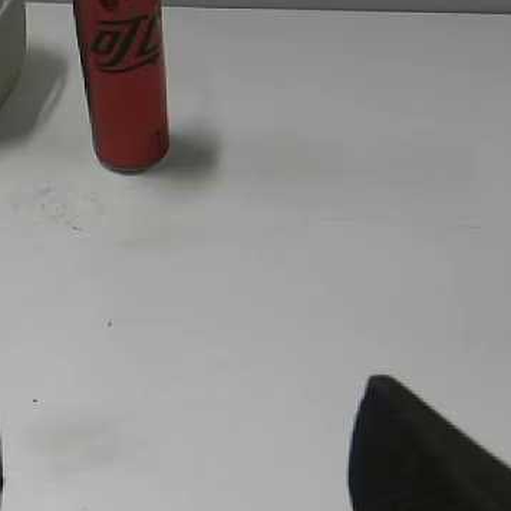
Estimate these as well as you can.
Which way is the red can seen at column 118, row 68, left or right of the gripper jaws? Left.
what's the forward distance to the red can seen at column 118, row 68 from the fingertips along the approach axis 15.1 in.
